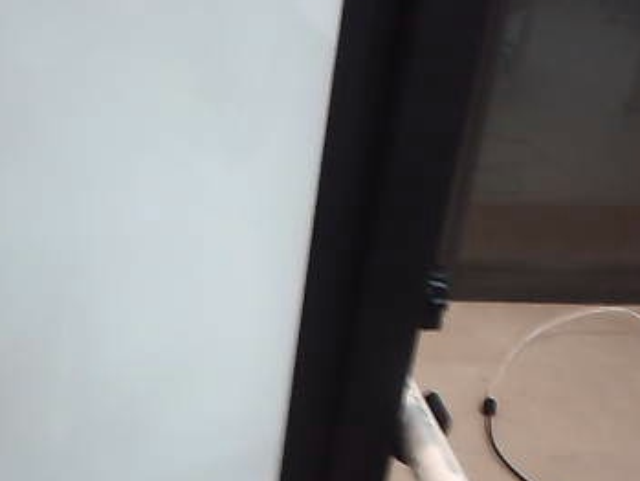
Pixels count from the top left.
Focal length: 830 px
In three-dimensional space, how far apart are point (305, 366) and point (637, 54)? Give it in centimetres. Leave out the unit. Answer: 195.9
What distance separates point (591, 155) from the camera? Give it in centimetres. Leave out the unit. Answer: 212.9
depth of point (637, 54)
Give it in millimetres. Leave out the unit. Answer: 2029
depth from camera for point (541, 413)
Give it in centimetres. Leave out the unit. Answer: 182.1
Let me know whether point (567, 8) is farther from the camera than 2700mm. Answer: no
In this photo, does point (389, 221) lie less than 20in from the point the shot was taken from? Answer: yes
